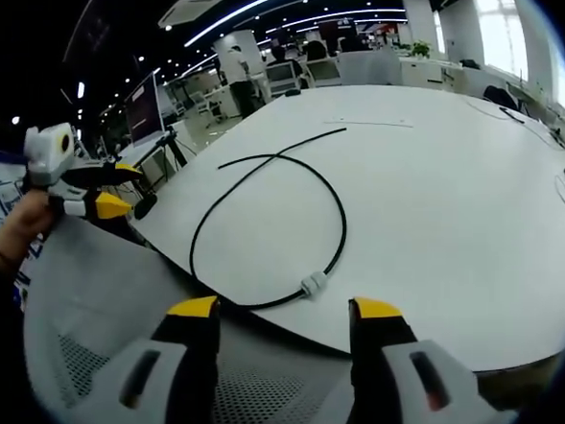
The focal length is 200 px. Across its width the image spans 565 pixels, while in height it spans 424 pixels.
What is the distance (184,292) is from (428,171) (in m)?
0.501

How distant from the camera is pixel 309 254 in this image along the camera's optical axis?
27.8 centimetres

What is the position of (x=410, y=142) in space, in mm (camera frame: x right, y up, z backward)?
(309, 170, -402)

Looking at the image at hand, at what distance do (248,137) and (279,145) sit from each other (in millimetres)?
185

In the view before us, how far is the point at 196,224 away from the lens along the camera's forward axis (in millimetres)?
408

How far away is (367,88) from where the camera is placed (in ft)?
2.719

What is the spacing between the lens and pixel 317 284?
0.780ft

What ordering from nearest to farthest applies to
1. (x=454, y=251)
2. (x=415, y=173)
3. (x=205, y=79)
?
(x=454, y=251), (x=415, y=173), (x=205, y=79)

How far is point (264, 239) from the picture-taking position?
1.061 ft

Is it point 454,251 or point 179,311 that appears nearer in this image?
point 179,311

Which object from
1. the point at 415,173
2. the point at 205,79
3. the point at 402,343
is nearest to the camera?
the point at 402,343

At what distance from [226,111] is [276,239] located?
5036mm

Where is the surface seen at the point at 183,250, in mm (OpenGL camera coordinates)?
(-195, -76, -362)

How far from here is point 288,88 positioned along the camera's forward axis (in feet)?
8.744

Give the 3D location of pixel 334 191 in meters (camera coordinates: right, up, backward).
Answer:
(0.091, 0.037, -0.349)

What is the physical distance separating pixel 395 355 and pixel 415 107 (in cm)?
79.3

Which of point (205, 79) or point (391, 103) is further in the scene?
point (205, 79)

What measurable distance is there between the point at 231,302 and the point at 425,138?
554 mm

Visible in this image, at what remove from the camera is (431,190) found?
28.5 centimetres

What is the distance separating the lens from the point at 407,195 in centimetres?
29.5

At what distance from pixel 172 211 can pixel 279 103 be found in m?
0.799

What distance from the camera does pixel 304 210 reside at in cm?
34.3

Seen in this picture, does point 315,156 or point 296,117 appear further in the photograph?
point 296,117
